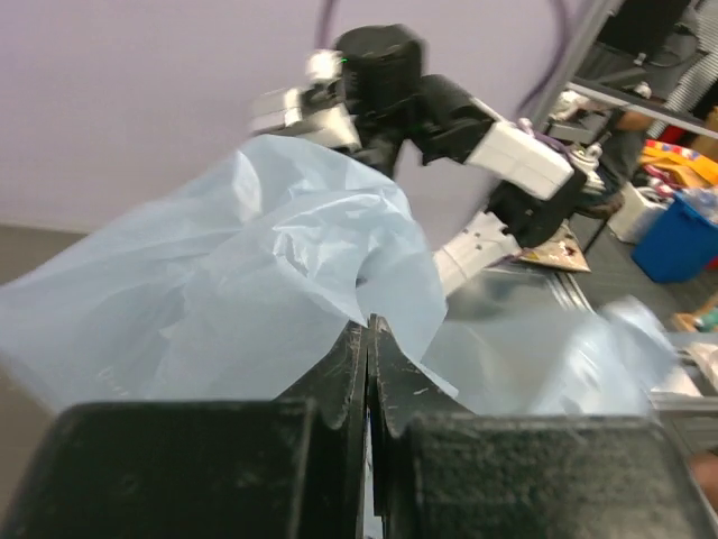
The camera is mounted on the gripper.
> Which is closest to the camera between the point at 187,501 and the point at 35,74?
the point at 187,501
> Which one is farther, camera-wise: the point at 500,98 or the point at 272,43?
the point at 500,98
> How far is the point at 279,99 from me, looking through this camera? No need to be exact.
30 cm
